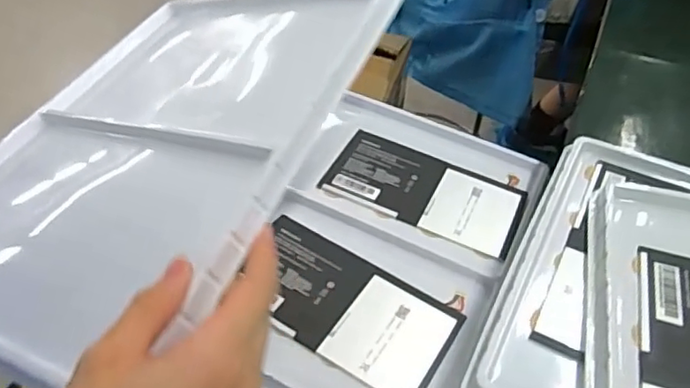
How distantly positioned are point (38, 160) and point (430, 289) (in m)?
0.31

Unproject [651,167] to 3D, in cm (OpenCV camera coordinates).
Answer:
(22.5, -1.9, 43.9)

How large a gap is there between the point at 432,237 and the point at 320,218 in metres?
0.10

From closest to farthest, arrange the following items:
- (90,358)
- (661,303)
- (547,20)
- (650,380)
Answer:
(90,358) → (650,380) → (661,303) → (547,20)

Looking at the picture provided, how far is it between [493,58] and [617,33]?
19.8 centimetres

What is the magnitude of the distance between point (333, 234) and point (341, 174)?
0.247 feet

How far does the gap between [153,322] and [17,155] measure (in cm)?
24.9

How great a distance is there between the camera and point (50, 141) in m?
0.45

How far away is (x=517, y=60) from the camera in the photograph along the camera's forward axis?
38.52 inches

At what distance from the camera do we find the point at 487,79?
1016 millimetres

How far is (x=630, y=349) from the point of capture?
324 mm

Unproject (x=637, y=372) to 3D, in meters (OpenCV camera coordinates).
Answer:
(0.154, 0.094, 0.314)

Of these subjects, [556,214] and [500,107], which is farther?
[500,107]

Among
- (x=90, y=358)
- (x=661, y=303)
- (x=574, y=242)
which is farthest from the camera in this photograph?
(x=574, y=242)

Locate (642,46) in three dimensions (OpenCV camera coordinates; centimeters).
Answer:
(43.2, -21.4, 86.7)

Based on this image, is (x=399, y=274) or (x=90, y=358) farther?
(x=399, y=274)

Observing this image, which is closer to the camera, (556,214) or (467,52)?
(556,214)

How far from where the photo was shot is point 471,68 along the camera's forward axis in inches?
40.22

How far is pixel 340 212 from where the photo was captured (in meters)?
0.52

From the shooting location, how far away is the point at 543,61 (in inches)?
41.72

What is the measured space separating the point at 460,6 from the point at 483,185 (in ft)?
1.63

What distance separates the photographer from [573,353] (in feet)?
1.10

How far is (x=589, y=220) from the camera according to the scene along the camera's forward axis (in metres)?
0.40
